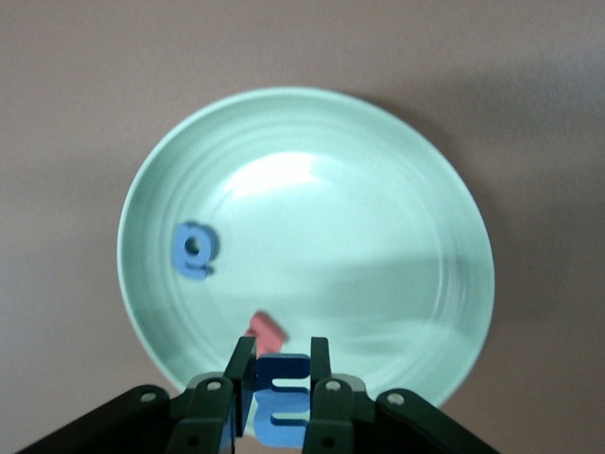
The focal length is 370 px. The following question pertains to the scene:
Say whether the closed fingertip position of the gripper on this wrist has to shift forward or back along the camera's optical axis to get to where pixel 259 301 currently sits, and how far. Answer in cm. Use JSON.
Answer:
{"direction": "forward", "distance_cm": 5.7}

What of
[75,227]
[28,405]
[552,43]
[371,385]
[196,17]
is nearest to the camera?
[552,43]

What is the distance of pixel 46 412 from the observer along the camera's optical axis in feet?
0.959

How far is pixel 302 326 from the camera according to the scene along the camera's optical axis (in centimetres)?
21.9

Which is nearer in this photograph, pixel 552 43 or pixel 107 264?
pixel 552 43

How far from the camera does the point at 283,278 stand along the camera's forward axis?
8.42 inches

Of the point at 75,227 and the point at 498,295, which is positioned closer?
the point at 498,295

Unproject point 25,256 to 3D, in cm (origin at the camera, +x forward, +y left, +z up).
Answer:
(25.3, 19.5, -1.8)

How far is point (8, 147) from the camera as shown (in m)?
0.232

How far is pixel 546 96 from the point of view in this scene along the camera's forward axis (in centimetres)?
16.8

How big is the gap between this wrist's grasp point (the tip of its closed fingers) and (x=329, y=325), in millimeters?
57

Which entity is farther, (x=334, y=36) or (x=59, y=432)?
(x=334, y=36)

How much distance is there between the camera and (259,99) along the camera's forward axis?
17.1 centimetres

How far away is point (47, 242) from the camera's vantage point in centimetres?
24.6

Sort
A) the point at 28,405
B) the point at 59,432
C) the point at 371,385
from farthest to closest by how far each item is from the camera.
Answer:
the point at 28,405 → the point at 371,385 → the point at 59,432

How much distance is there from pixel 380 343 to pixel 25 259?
247 millimetres

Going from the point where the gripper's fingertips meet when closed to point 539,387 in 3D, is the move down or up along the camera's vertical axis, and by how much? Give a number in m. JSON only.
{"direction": "down", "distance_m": 0.026}

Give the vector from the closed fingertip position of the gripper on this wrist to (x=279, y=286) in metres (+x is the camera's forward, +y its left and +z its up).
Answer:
(0.051, 0.005, 0.030)

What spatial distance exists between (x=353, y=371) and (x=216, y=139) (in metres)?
0.154

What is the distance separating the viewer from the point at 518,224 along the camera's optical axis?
185mm

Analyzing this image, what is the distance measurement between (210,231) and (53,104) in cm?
12.2

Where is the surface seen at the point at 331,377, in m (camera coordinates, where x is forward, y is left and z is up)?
(0.124, -0.009, -0.050)

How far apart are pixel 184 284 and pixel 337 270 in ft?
0.315

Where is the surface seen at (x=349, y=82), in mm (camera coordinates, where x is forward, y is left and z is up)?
(183, -22, 74)

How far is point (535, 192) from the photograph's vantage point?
0.588ft

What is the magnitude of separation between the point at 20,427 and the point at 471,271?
0.370 meters

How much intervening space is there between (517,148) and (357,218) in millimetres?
84
